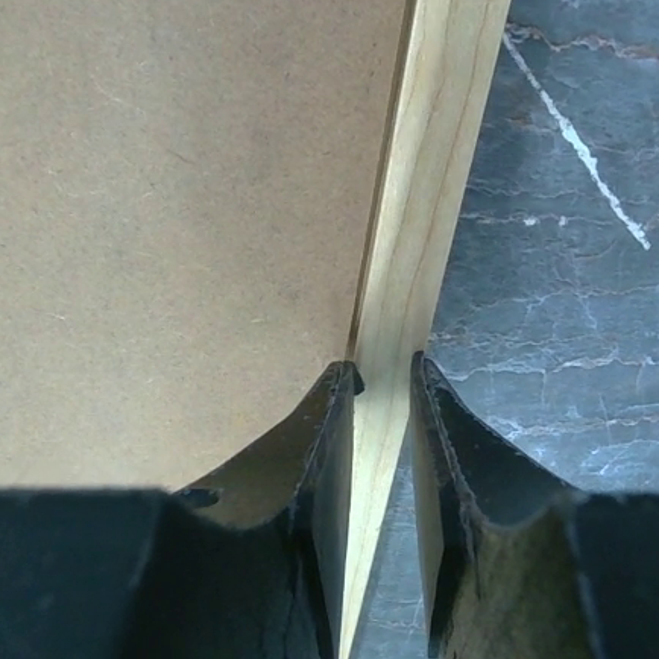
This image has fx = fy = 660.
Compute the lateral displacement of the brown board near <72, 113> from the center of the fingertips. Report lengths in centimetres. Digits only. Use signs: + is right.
-5.9

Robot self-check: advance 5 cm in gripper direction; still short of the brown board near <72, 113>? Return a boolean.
False

